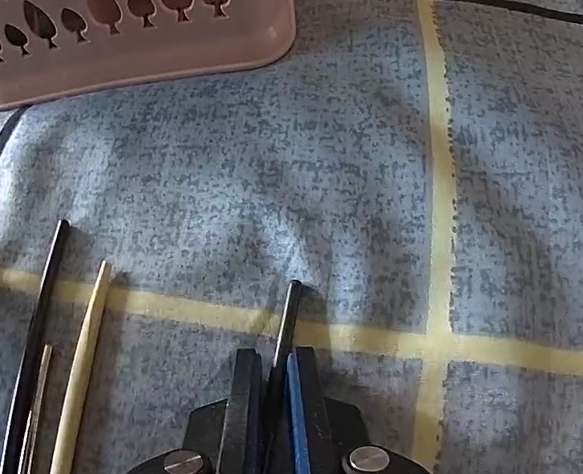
[request] How far does the camera sit from the point at [520, 170]? Answer in mm. Just the number.
[reply] 145
[request] Quick one: the point at [218, 22] or the point at [428, 282], which is farther out from the camera?
[reply] point at [218, 22]
[request] Can you tell how far the point at [249, 79] is from the camera? Answer in mm. Just the number.
[reply] 175
[request] Estimate how far from the lens the black chopstick at [289, 311] is. Answer in mm. Just the number.
[reply] 133
[request] Depth of the point at [382, 66] from the viewer? Answer in mm. Just the number.
[reply] 173
[request] How far apart are the point at [218, 22] and the black chopstick at [289, 311] in real space, point to point? Answer in mm. Just the number.
[reply] 109
